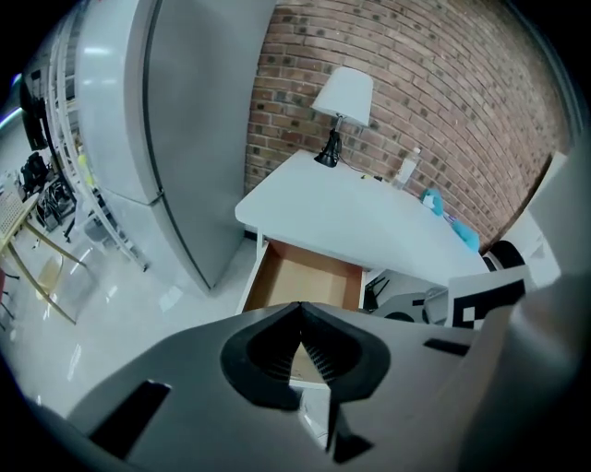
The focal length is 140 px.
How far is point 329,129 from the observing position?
558mm

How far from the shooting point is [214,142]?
40.0cm

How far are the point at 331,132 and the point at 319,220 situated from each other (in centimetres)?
43.9

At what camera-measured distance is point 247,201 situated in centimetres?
23.7

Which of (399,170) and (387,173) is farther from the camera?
(387,173)

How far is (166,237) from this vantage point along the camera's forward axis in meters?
0.33

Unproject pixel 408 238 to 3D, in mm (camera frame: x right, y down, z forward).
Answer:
(285, 14, 303)

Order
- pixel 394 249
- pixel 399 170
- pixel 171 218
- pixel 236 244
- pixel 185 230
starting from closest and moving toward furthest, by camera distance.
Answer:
pixel 394 249, pixel 171 218, pixel 185 230, pixel 399 170, pixel 236 244

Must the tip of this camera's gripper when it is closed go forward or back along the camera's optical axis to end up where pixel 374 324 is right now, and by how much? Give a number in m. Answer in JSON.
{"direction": "back", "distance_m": 0.050}

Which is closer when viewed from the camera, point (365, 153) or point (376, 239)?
point (376, 239)

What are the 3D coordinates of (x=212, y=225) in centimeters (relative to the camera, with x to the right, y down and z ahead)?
(-39.5, -3.5, 59.5)

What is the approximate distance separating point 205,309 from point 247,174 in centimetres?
85.8

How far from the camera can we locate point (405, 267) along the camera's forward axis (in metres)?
0.22

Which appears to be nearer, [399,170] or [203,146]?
[203,146]

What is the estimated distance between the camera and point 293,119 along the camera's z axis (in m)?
0.55

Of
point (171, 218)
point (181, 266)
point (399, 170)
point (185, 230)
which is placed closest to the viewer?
point (171, 218)

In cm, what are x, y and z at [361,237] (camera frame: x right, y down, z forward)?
(12.0, 0.9, 24.8)

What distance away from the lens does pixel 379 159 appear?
0.59m

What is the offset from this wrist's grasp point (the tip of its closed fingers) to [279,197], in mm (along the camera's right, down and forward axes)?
(-44, -123, 161)

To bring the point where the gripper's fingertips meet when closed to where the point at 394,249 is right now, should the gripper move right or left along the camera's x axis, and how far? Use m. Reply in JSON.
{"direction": "right", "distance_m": 0.191}

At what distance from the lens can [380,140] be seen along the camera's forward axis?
0.53 meters

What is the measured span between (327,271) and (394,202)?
0.36m

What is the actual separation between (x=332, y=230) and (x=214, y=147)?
0.50m

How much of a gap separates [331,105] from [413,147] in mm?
487

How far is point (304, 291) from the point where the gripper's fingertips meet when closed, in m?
0.33

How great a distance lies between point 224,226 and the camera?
2.349 feet

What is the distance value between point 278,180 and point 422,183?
805mm
